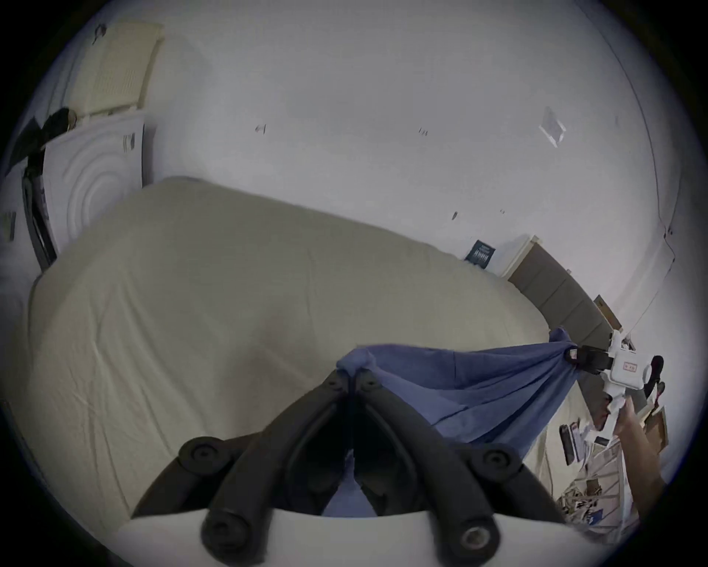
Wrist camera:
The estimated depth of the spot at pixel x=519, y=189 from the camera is 32.4 inches.
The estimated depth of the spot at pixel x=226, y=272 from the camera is 15.5 inches.
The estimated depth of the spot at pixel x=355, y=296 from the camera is 19.3 inches.
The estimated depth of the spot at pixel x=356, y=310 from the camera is 17.9 inches.
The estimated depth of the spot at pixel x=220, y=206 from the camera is 23.3 inches.
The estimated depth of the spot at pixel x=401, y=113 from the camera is 25.2 inches.
